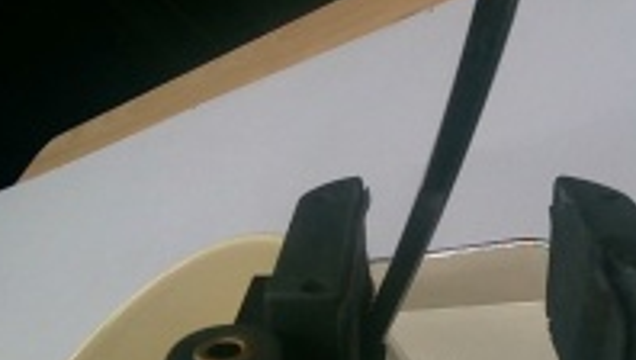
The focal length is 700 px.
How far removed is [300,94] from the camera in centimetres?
37.9

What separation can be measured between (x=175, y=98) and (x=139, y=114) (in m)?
0.053

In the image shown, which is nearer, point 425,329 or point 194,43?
point 425,329

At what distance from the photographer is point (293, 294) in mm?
73

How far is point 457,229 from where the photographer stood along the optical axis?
0.739ft

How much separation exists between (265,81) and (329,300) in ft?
1.182

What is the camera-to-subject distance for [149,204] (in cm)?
42.3

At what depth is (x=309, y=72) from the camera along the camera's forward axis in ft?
1.274

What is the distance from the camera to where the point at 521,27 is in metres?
0.276

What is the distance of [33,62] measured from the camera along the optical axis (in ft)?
4.809

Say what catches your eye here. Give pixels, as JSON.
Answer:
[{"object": "handle", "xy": [460, 123]}]

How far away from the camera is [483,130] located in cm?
25.0

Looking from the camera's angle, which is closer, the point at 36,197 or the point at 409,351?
the point at 409,351

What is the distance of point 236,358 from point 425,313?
146 mm

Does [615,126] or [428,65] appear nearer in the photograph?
[615,126]

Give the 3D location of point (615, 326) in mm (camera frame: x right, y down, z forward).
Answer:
(32, 16, 72)

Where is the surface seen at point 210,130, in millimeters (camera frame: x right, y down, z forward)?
(-63, -30, 432)
